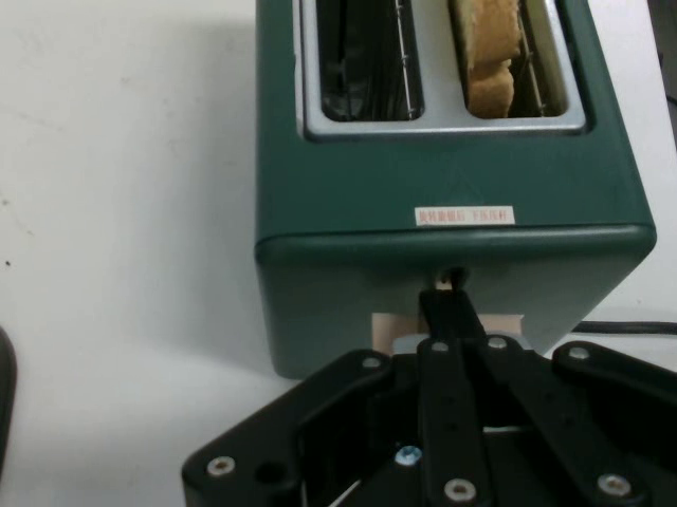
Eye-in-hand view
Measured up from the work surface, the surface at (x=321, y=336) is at 8.0 centimetres.
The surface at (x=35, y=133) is 0.0 centimetres above the work surface.
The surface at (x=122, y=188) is 0.0 centimetres above the work surface.
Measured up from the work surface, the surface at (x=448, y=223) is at 15.8 centimetres.
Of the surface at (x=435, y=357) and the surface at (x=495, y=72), the surface at (x=435, y=357) is higher.
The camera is 32.7 centimetres above the work surface.
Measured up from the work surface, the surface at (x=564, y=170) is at 15.8 centimetres.
